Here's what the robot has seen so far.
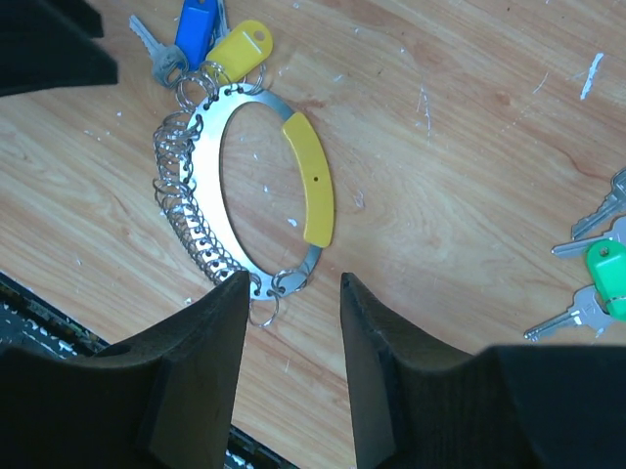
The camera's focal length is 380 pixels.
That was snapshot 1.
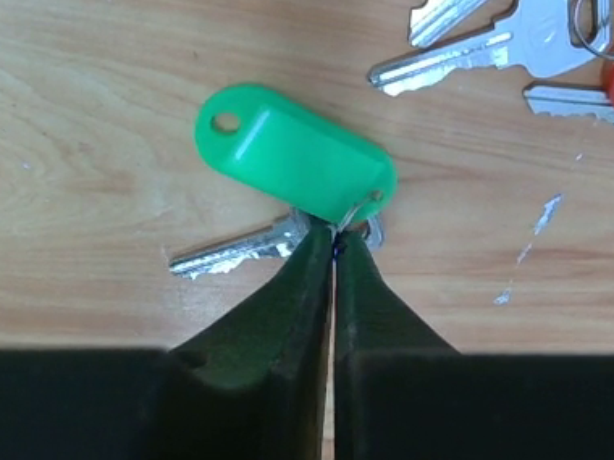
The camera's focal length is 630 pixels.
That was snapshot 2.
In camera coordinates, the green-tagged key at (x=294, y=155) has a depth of 13.7 centimetres.
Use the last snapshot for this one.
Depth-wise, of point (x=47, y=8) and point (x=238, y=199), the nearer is point (x=47, y=8).
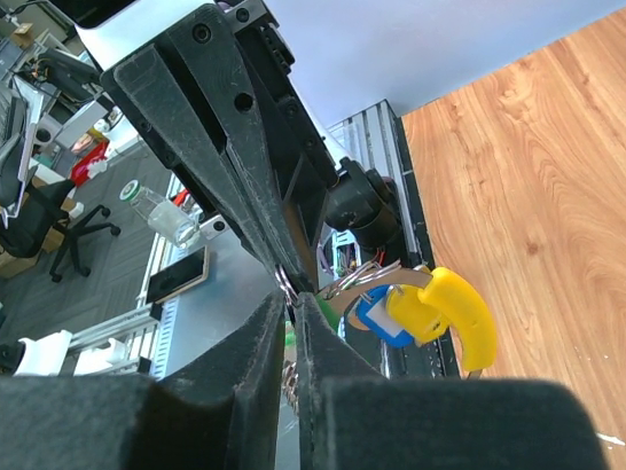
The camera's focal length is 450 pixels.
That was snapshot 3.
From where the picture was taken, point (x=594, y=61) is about 62.7 centimetres away.
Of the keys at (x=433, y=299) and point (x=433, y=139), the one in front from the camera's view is the keys at (x=433, y=299).
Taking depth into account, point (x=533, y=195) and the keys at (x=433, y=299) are 46.1 centimetres apart.
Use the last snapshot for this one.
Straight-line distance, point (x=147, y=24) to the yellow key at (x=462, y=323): 17.9 centimetres.
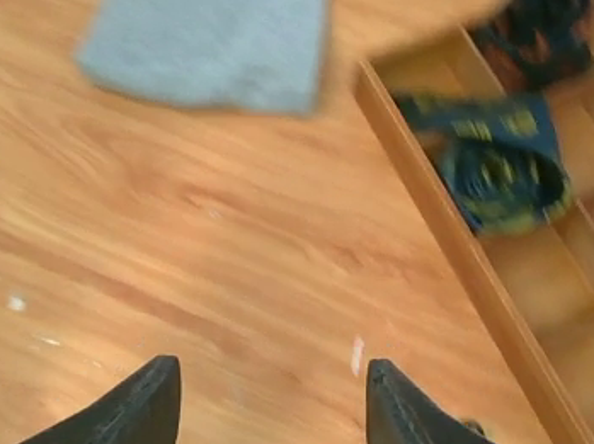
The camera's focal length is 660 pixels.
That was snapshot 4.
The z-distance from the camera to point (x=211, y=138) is 54.6 centimetres.
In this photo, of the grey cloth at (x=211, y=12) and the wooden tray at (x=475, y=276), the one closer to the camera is the wooden tray.
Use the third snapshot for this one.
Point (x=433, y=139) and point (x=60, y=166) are 411.2 centimetres apart.
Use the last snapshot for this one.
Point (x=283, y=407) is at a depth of 45.5 centimetres.
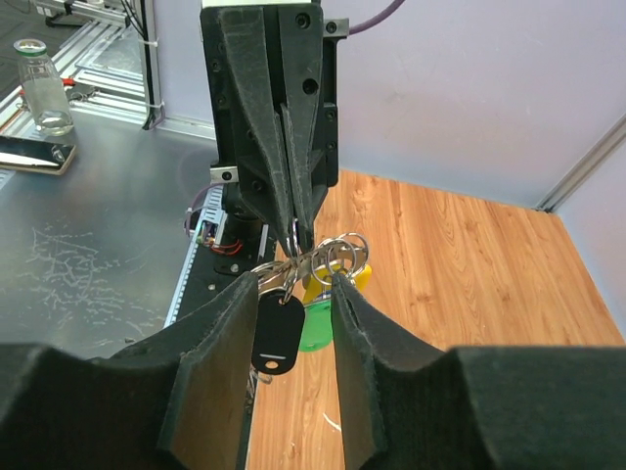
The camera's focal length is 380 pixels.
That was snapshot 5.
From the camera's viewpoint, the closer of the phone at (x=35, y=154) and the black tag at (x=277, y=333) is the black tag.
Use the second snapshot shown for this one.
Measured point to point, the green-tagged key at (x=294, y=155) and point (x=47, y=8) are 5.5 centimetres apart.
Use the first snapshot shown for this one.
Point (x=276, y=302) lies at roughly 24.0 centimetres from the camera.
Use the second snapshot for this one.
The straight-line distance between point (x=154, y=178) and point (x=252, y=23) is 4.3 centimetres.
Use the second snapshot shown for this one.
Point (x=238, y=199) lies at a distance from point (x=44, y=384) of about 11.5 centimetres.
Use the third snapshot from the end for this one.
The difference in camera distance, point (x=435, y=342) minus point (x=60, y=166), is -344.9 centimetres.
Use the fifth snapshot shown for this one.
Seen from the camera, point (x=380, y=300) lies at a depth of 67.9 centimetres.
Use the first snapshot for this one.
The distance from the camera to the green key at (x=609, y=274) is 21.0 centimetres.
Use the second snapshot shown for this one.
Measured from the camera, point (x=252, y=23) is 12.0 centimetres away.
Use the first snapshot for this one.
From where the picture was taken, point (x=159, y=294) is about 25.1 centimetres away.
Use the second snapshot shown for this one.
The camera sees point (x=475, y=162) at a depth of 14.9 centimetres.
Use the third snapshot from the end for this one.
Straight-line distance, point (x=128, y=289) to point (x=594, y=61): 253.3 centimetres.
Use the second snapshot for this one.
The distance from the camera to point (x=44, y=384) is 3.5 centimetres.
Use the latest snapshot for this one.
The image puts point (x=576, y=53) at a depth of 73.3 centimetres.
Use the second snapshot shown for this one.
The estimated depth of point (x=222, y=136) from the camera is 13.5 centimetres.
